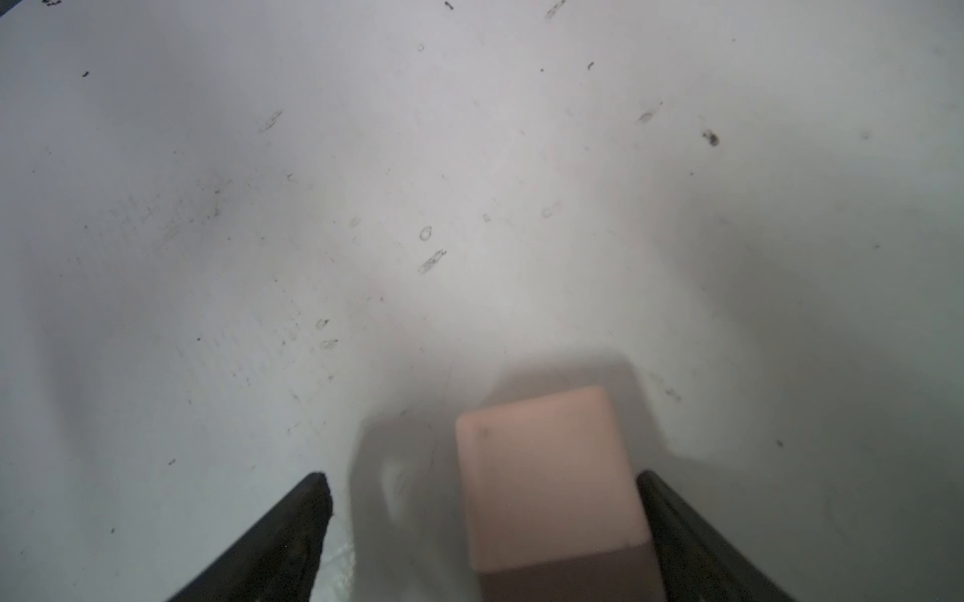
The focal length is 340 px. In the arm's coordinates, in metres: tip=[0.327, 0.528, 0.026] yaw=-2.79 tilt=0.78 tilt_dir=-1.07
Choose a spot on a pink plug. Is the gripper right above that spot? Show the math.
Pink plug: pixel (548, 469)
Going straight down, the gripper lands at: (476, 488)
Gap right in the picture ≈ 0.019 m
Gap up in the picture ≈ 0.007 m
Picture right, in the arm's axes = (cos(yaw), sin(yaw)) = (cos(-2.79), sin(-2.79)) = (-0.939, -0.344)
Picture up, in the arm's axes = (-sin(yaw), cos(yaw)) = (0.344, -0.939)
Move = gap right × picture right + gap up × picture up = 0.019 × (-0.939, -0.344) + 0.007 × (0.344, -0.939) = (-0.015, -0.013) m
Goal = tip + move = (0.327, 0.528) + (-0.015, -0.013) = (0.312, 0.515) m
Distance to move = √((-0.015)² + (-0.013)²) = 0.01985 m
Lined up (within 0.02 m)? 0.01985 < 0.02, so yes
